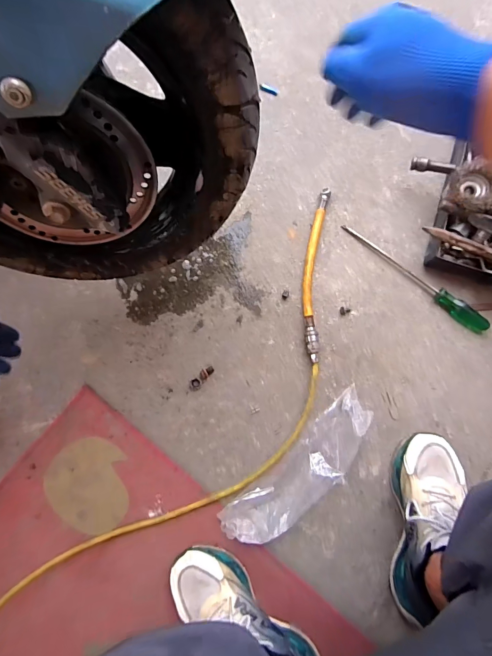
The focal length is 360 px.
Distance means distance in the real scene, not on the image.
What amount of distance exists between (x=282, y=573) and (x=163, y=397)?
0.319 m

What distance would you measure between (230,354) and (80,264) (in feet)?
0.868

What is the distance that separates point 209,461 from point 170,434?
0.249 ft

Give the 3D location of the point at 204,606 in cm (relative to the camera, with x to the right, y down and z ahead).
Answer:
(-5.6, 37.3, 48.1)

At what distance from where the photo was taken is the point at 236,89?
0.315 m

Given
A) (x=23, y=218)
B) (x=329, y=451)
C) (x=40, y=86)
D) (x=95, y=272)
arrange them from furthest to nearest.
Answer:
(x=329, y=451) > (x=95, y=272) > (x=23, y=218) > (x=40, y=86)

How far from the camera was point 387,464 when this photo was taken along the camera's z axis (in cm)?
57.3

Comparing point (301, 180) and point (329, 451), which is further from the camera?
point (301, 180)

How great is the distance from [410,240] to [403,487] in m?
0.409

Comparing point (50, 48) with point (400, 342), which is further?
point (400, 342)

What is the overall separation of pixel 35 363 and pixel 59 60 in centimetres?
49.0

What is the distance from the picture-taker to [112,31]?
0.706 ft

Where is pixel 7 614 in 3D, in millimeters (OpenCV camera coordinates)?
(-329, 395, 494)

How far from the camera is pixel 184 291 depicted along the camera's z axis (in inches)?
24.06

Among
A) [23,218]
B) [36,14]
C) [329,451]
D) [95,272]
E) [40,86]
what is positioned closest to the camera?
[36,14]

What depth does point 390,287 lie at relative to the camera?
2.044ft

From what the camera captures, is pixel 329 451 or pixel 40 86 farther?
pixel 329 451

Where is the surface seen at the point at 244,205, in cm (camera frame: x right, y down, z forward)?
(-0.3, -21.6, 63.3)

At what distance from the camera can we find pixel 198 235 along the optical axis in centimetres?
46.0

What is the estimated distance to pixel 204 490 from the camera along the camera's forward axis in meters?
0.561

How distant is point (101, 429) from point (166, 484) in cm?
13.6

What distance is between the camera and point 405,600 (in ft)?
1.648

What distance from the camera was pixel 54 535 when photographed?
551 mm
